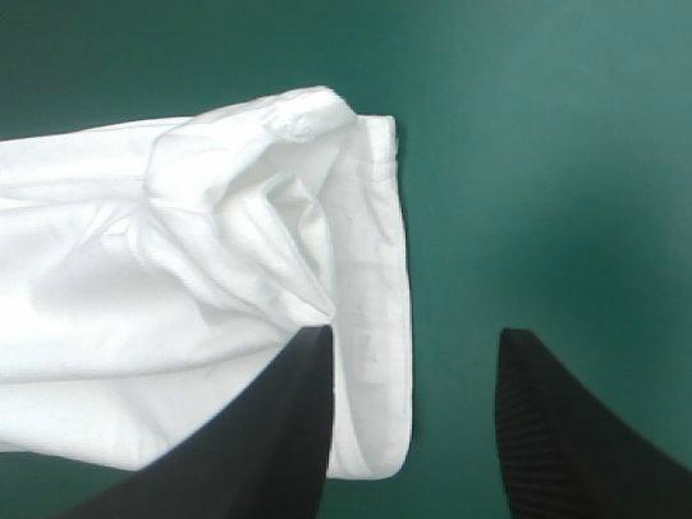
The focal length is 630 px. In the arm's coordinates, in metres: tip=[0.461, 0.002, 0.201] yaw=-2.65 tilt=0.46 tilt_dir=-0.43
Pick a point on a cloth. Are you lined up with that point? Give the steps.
Cloth: at (109, 290)
Where the gripper would land: (501, 295)
Gap right in the image: about -0.158 m
Gap up in the image: about -0.004 m
Image right, in the arm's axes = (cos(yaw), sin(yaw)) = (cos(-2.65), sin(-2.65)) = (-0.882, -0.472)
Image up, in the arm's axes = (-sin(yaw), cos(yaw)) = (0.472, -0.882)
Move = gap right * image right + gap up * image up = -0.158 * (-0.882, -0.472) + (-0.004) * (0.472, -0.882) = (0.137, 0.078) m
Target = tip + move = (0.461, 0.002) + (0.137, 0.078) = (0.598, 0.080) m
Length of the move = sqrt(0.137^2 + 0.078^2) = 0.158 m
Lined up (within 0.02 m)? 0.158 >= 0.02, so no
